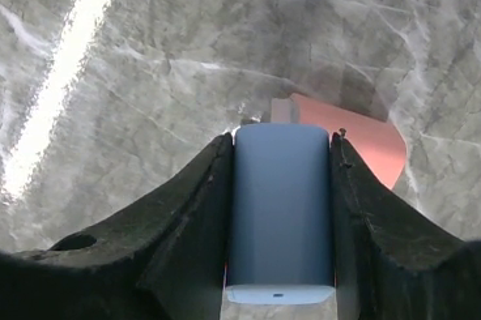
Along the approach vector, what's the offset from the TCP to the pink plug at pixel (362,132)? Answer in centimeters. 2.4 centimeters
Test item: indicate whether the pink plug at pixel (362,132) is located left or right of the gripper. right
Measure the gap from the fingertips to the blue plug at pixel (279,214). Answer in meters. 0.027 meters
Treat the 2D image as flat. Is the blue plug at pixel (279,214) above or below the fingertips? below
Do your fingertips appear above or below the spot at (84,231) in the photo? above
